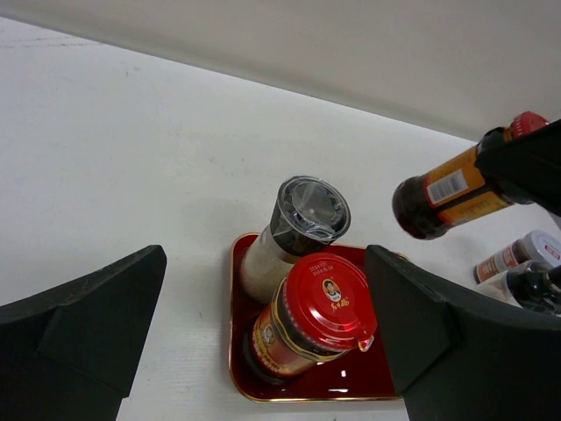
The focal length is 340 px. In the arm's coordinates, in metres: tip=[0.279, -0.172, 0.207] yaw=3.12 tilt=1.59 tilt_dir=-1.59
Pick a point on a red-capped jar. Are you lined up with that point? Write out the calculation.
Red-capped jar: at (318, 317)
Where the gripper would land if it went straight down: (187, 375)
Error right in the picture ≈ 0.055 m
Error up in the picture ≈ 0.002 m
Picture right, in the arm's axes = (cos(yaw), sin(yaw)) = (cos(3.12), sin(3.12)) = (-1.000, 0.022)
Picture up, in the arm's axes = (-sin(yaw), cos(yaw)) = (-0.022, -1.000)
Move = error right · picture right + error up · picture up = 0.055 · (-1.000, 0.022) + 0.002 · (-0.022, -1.000) = (-0.055, -0.001) m
Target = tip + move = (0.279, -0.172) + (-0.055, -0.001) = (0.224, -0.173) m
Length of the move = √((-0.055)² + (-0.001)²) = 0.055 m
Lined up (within 0.02 m)? 0.055 ≥ 0.02, so no
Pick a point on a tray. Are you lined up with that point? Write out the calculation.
Tray: at (357, 376)
Where the gripper would land if it went straight down: (187, 375)
Error right in the picture ≈ 0.165 m
Error up in the picture ≈ 0.013 m
Picture right, in the arm's axes = (cos(yaw), sin(yaw)) = (cos(3.12), sin(3.12)) = (-1.000, 0.022)
Picture up, in the arm's axes = (-sin(yaw), cos(yaw)) = (-0.022, -1.000)
Move = error right · picture right + error up · picture up = 0.165 · (-1.000, 0.022) + 0.013 · (-0.022, -1.000) = (-0.165, -0.009) m
Target = tip + move = (0.279, -0.172) + (-0.165, -0.009) = (0.114, -0.181) m
Length of the move = √((-0.165)² + (-0.009)²) = 0.165 m
Lined up (within 0.02 m)? 0.165 ≥ 0.02, so no
